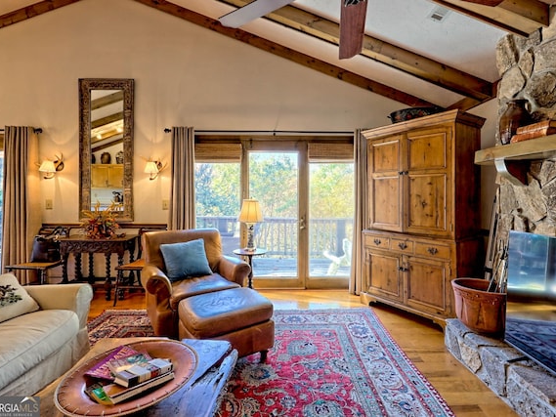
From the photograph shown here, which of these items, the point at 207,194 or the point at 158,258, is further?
the point at 207,194

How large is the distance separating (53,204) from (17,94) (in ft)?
5.17

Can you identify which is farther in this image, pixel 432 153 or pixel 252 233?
pixel 252 233

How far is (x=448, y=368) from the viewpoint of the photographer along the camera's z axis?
232cm

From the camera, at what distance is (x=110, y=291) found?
4181 mm

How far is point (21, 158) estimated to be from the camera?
422cm

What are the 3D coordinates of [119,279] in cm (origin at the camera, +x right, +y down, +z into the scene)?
(-195, 88, 390)

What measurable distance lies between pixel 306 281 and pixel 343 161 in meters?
1.79

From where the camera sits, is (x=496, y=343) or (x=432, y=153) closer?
(x=496, y=343)

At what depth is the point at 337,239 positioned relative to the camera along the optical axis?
172 inches

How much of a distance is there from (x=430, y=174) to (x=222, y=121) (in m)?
2.79

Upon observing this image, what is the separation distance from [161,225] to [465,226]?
377 centimetres

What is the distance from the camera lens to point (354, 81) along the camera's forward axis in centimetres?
422

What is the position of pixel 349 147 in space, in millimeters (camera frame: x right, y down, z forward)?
(1006, -849, 4270)

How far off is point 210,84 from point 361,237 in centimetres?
298

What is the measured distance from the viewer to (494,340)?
7.21 feet

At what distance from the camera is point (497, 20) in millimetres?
2208

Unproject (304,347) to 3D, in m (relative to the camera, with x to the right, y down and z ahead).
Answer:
(0.23, 1.21, 2.68)

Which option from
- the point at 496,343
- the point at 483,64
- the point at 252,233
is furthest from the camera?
the point at 252,233

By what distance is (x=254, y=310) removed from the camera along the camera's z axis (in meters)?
2.39

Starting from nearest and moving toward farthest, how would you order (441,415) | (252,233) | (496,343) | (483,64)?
(441,415), (496,343), (483,64), (252,233)

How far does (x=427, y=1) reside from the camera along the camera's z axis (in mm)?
2461

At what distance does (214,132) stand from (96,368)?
338cm
